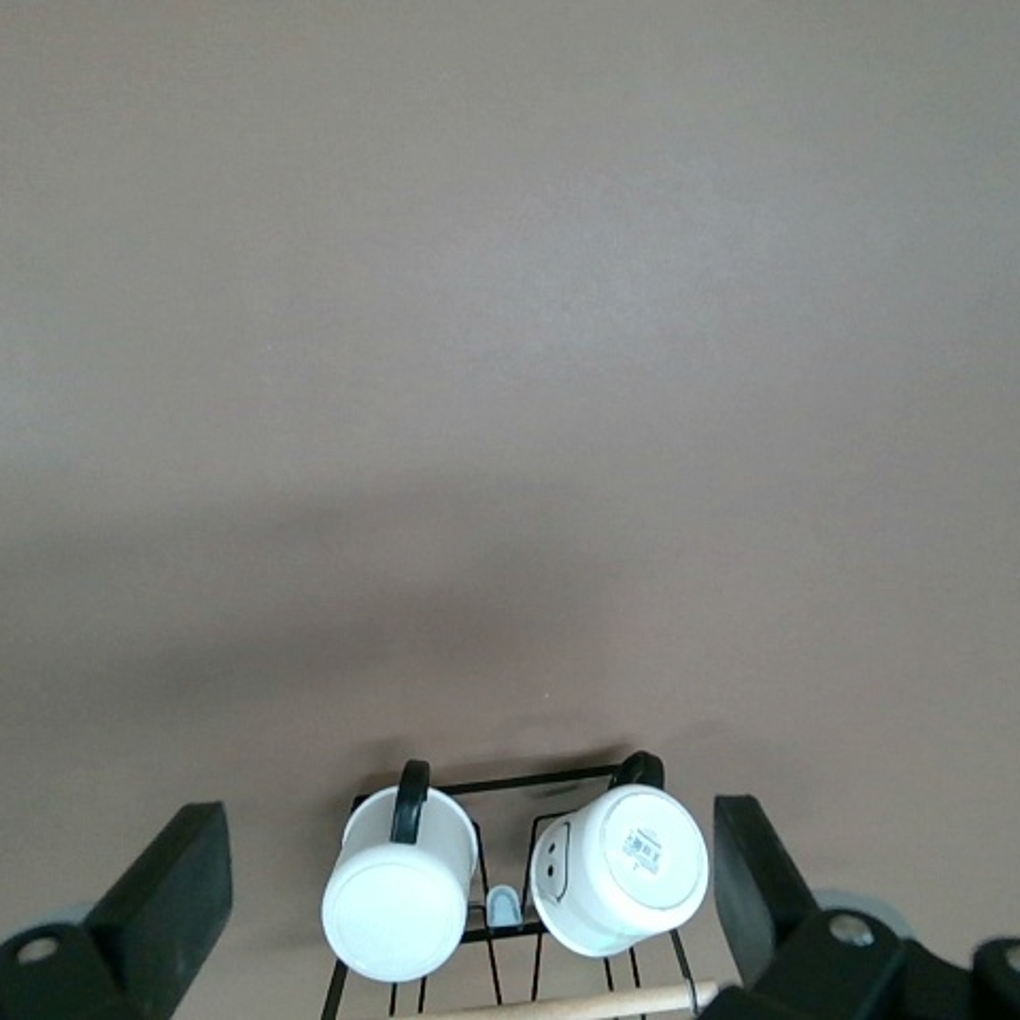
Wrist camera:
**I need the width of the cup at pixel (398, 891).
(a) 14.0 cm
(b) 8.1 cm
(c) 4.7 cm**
b

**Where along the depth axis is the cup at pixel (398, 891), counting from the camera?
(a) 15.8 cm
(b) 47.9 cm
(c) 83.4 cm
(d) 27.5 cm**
b

